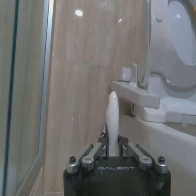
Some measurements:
From the point at (64, 116), how far is the point at (69, 147) (centimeters)?
~12.5 centimeters

Are the camera and the point at (105, 38) separated by more than 200 centimeters? (Y/N)
N

distance camera the point at (50, 155)
I need it in centimeters.
~68.5 centimeters

does the camera sit more than 32 centimeters from the point at (36, 185)
(Y/N)
Y

Depth of the point at (64, 116) from the viewer (centimeters)?
~70.2 centimeters

How far is the point at (50, 155) to the point at (105, 38) (centimeters)?
~55.4 centimeters

Along the viewing direction, how far away is the point at (65, 103) (centimeters)?
~70.5 centimeters

